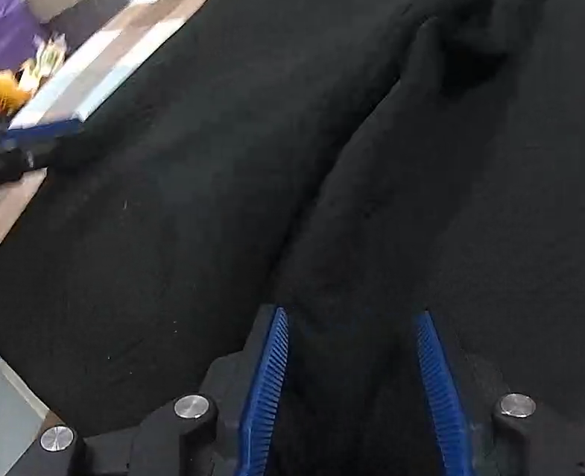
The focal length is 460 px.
Which would the camera see as farther away: the spot at pixel (x=24, y=263) or the spot at pixel (x=214, y=64)? Answer in a sentence.
Answer: It's the spot at pixel (x=214, y=64).
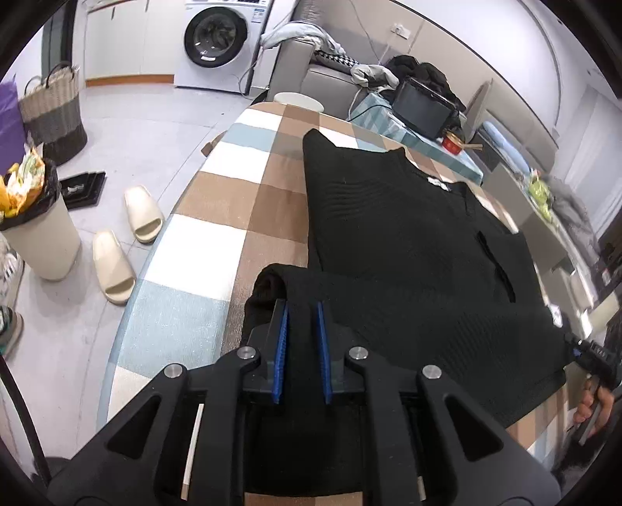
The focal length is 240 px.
Which would the camera see as farther away: the spot at pixel (x=150, y=78) or the spot at pixel (x=348, y=181)? Answer in a sentence.
Answer: It's the spot at pixel (x=150, y=78).
